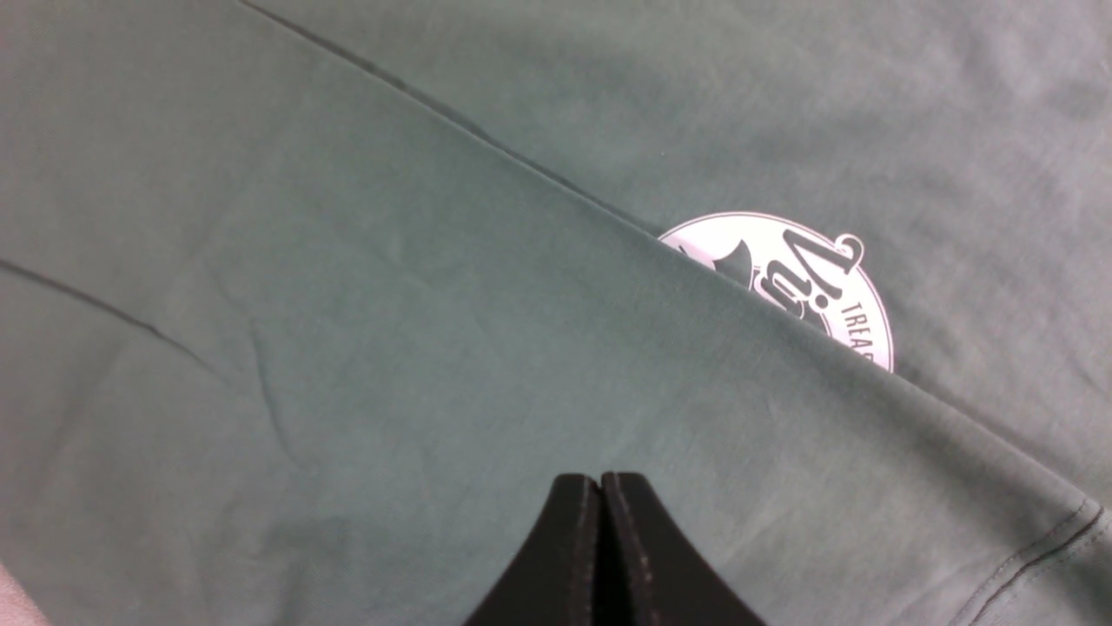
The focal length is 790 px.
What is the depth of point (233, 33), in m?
0.268
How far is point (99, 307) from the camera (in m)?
0.246
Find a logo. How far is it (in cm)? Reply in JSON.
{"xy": [793, 266], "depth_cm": 23.0}
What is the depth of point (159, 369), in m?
0.236
